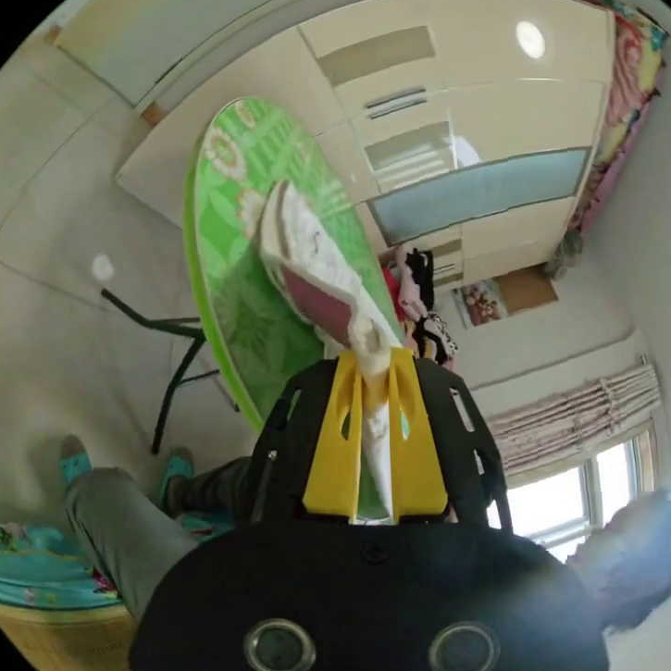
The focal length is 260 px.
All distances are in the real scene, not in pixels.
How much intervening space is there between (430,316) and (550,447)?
1805mm

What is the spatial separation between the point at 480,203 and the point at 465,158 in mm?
433

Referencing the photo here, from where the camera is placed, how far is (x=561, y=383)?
6.671 ft

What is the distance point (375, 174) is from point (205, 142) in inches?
48.97

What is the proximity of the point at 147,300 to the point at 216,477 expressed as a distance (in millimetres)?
850

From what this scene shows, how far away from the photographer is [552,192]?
1.346 meters

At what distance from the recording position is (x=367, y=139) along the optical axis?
1.058 m

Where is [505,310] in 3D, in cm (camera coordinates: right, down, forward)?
(193.0, -31.2, 256.9)

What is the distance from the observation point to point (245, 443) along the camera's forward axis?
132.5cm

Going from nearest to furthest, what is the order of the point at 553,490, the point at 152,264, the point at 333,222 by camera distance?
the point at 333,222, the point at 152,264, the point at 553,490

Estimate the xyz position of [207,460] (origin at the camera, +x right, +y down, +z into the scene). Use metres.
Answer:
(-0.621, 0.578, 1.077)

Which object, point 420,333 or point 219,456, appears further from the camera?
point 420,333

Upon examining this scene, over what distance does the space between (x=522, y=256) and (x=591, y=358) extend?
138.6cm

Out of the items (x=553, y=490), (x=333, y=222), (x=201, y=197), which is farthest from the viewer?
(x=553, y=490)

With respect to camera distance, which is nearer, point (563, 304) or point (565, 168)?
point (565, 168)

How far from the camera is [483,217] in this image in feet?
5.347

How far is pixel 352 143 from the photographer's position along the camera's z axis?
1078 millimetres

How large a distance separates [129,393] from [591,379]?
3676 mm

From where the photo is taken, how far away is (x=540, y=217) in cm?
161.1

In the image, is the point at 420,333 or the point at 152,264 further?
the point at 420,333

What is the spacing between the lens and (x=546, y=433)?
73.21 inches

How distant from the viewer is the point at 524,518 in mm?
2080

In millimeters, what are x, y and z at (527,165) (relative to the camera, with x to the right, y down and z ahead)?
(1169, -1112, 1157)
